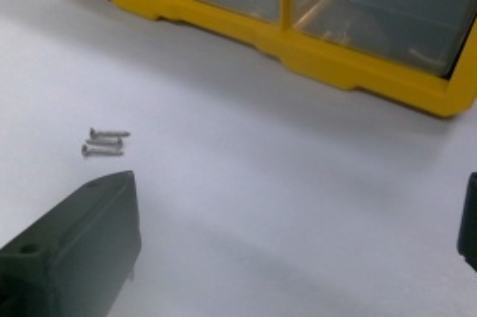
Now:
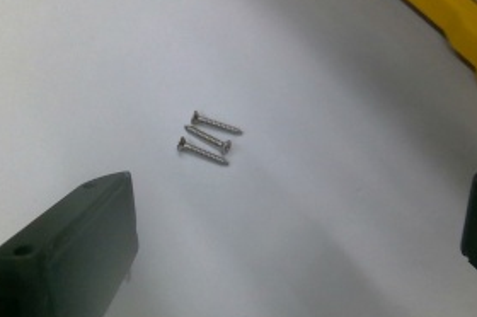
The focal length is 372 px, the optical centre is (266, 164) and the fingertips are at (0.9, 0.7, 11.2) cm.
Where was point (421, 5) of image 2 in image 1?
[233, 34]
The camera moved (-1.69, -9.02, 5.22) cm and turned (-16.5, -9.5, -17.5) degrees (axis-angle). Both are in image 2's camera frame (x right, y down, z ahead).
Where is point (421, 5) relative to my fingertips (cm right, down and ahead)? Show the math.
Same point in image 1: (233, 34)
Lens distortion: small
Corrected for the turn = (233, 34) rotated by (16.5, 9.5, 17.5) degrees = (360, -99)
Shift in y = -99 - 5 = -104 px
Pixels from centre = -99 - 164 = -263 px
Depth = (focal length * move down - pixels from centre * move ahead) / shift = (372 * (-9.02) - (-263) * 5.22) / (-104) = (-3355.44 - (-1372.86)) / (-104) = -1982.58 / (-104) = 19.1 cm
Right of the camera = (x - centre x) * depth / focal length = (421 - 266) * 19.1 / 372 = 8.0 cm
Down from the camera = (y - centre y) * depth / focal length = (5 - 164) * 19.1 / 372 = -8.2 cm
From the fingertips = (right, down, depth) - fingertips = (8.0, -8.2, 19.1) - (0.9, 0.7, 11.2) = (7.1, -8.9, 7.9) cm
Between the fingers? no
